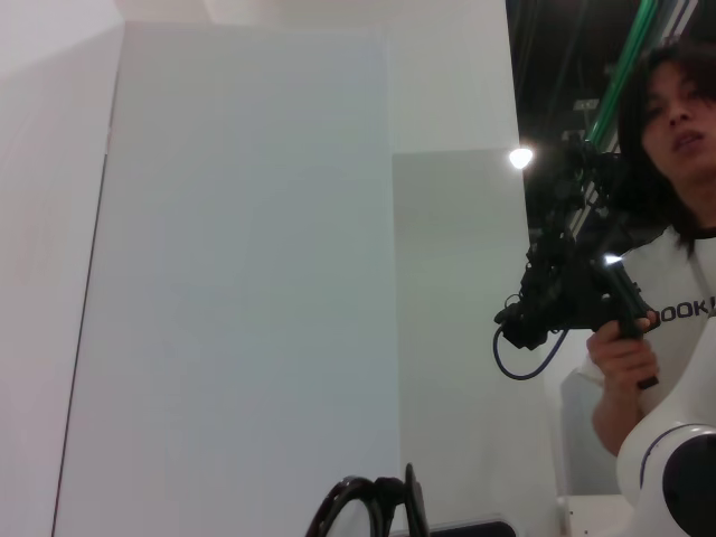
camera to the person at (671,278) distance pls
[metres] Answer: 0.913
Find the depth of the surface at (358,100). [metres] Answer: 0.980
Tell me the distance between the person at (671,278) and the surface at (601,55). [metres] Answer: 4.100
